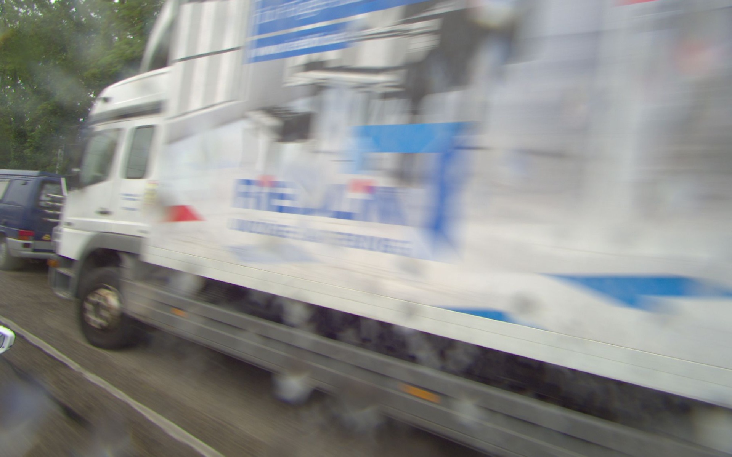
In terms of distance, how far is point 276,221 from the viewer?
2704 millimetres

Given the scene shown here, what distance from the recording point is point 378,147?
2383 mm

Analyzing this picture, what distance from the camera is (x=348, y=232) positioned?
245 cm

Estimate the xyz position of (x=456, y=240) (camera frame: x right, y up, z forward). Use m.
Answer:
(0.50, -0.01, 2.12)

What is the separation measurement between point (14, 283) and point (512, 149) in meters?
8.35

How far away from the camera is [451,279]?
2.10 m

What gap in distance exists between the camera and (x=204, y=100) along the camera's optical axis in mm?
3281

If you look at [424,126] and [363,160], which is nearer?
[424,126]

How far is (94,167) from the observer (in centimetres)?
447

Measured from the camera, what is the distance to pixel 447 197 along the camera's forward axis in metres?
2.16

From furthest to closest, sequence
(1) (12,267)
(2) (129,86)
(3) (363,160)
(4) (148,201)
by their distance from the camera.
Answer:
(1) (12,267) > (2) (129,86) > (4) (148,201) > (3) (363,160)

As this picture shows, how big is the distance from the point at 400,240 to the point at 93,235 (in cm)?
394

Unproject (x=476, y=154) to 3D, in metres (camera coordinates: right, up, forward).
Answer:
(0.61, 0.45, 2.11)

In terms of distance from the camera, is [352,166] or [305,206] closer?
[352,166]

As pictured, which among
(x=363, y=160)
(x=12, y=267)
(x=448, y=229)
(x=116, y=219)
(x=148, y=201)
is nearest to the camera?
(x=448, y=229)

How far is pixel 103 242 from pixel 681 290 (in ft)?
15.8

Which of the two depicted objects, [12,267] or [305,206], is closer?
[305,206]

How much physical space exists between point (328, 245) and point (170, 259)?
1.65m

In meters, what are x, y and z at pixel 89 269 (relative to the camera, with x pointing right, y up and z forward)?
(-3.33, -0.35, 4.51)

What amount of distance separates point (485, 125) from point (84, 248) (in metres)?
4.39

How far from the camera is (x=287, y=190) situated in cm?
270

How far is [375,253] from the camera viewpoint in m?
2.33

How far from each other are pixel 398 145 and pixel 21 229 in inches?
317
